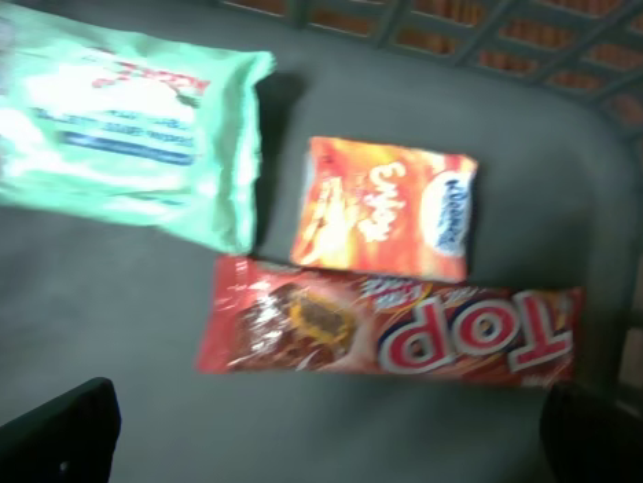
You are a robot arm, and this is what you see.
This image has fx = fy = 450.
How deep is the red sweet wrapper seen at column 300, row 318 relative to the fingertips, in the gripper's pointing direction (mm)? 87 millimetres
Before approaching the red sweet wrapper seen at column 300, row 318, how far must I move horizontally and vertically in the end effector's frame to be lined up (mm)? left by 10 millimetres; down by 39 millimetres
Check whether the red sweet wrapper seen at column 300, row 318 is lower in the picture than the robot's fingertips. no
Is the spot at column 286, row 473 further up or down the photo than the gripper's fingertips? down
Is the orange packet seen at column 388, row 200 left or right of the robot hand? right
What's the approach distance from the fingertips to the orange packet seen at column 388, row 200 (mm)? 99 millimetres
